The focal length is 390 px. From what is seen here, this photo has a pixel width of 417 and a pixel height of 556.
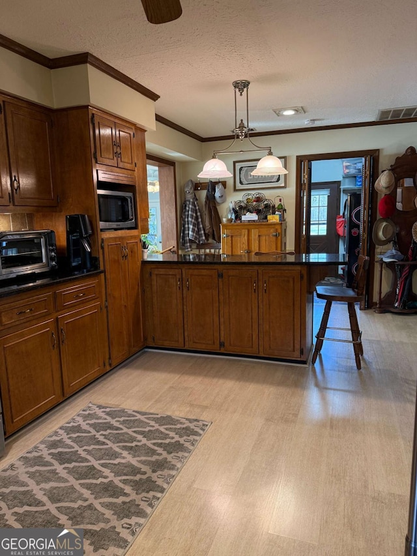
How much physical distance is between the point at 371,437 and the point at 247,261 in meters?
1.69

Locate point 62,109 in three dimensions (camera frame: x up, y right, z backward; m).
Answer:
(1.30, -1.13, -3.02)

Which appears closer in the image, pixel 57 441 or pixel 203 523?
pixel 203 523

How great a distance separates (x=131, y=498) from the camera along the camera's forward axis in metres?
1.88

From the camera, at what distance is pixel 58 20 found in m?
2.36

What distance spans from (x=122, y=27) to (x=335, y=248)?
20.9ft

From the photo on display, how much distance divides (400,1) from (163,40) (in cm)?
147

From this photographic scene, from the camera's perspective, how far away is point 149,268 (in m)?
3.81

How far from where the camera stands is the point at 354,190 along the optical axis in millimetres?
7535

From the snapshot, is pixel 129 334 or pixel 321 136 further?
pixel 321 136

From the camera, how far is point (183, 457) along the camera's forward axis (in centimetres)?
219

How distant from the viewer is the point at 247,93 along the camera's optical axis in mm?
3773

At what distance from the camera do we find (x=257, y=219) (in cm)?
542

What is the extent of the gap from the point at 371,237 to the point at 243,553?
4.69m

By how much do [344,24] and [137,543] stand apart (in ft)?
10.1

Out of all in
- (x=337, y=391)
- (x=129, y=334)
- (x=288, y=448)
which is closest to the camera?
(x=288, y=448)

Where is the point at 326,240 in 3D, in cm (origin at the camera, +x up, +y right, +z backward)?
(77, 241, -803)

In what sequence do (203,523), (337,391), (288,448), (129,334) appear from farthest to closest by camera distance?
(129,334) > (337,391) > (288,448) > (203,523)

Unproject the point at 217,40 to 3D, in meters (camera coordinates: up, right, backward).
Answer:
(1.63, 0.06, -2.68)

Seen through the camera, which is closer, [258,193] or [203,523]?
[203,523]

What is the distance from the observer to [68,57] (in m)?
2.87

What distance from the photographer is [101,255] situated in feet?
10.5

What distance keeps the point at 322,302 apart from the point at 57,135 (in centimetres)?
469
